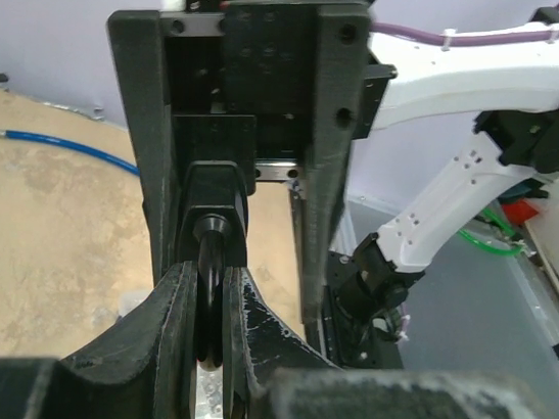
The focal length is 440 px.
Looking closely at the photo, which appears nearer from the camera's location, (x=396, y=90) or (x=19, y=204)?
(x=396, y=90)

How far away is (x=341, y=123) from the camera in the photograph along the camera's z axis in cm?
18.0

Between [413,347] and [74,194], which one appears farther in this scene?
[413,347]

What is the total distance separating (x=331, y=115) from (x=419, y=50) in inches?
8.06

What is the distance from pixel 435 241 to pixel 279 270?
23.6 cm

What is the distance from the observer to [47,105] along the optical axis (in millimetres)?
678

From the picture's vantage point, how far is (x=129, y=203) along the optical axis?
632mm

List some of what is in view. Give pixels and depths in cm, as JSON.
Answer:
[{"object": "presumed key", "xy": [210, 305], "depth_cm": 10.1}]

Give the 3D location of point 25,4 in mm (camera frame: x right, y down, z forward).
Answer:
(-384, -310, 620)

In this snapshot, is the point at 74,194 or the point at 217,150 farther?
the point at 74,194

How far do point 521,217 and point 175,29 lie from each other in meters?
3.067

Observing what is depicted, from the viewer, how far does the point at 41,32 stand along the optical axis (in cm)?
65.0

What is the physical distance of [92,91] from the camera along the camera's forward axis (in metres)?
0.731

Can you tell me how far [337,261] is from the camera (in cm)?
74.8

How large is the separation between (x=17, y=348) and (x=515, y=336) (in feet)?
2.723

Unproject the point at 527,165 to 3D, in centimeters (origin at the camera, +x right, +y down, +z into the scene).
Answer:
(24.5, -4.5, 46.1)

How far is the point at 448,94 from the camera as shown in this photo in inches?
13.93

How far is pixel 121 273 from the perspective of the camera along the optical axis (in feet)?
1.811
